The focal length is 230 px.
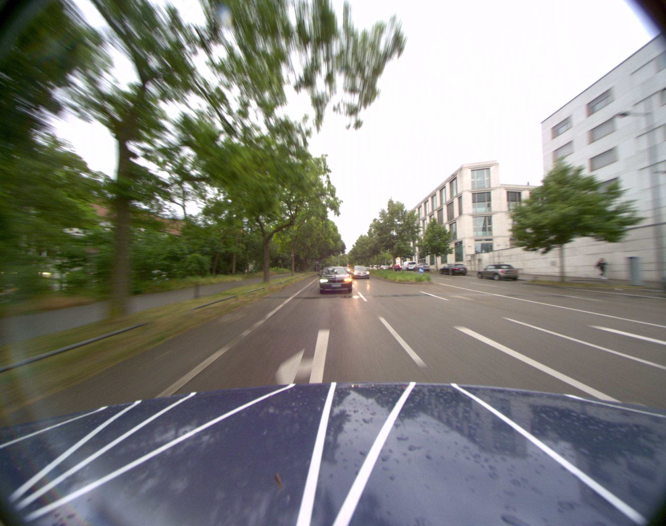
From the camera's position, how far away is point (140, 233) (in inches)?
230

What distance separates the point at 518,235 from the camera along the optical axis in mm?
18396

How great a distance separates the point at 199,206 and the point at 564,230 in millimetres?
20596

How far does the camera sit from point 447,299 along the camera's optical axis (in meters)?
10.2

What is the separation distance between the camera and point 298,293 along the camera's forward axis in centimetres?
1344

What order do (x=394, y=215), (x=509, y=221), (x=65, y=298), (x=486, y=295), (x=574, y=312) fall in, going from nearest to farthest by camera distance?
(x=574, y=312)
(x=65, y=298)
(x=486, y=295)
(x=394, y=215)
(x=509, y=221)

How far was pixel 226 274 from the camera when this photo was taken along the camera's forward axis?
2347 cm

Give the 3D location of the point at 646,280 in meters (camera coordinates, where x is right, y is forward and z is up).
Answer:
(21.60, 16.18, -1.03)

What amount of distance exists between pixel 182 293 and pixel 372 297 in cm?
1033

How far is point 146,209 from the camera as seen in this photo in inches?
216

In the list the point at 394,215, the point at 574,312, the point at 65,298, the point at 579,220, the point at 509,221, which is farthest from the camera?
the point at 509,221

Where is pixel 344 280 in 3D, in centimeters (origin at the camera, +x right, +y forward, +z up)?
(58, 1360, -85)

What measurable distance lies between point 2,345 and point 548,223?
75.0ft

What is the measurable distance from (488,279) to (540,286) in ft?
19.0

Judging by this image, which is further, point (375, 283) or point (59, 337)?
point (375, 283)

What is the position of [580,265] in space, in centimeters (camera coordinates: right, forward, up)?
(2163, 2055, 4)

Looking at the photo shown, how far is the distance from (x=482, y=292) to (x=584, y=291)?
615 cm

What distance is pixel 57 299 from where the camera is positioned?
26.4 feet

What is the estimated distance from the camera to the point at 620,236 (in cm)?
1467

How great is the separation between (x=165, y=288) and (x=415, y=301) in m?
12.9

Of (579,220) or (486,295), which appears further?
(579,220)

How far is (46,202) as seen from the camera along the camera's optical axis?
41.0ft

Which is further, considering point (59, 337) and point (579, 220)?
point (579, 220)
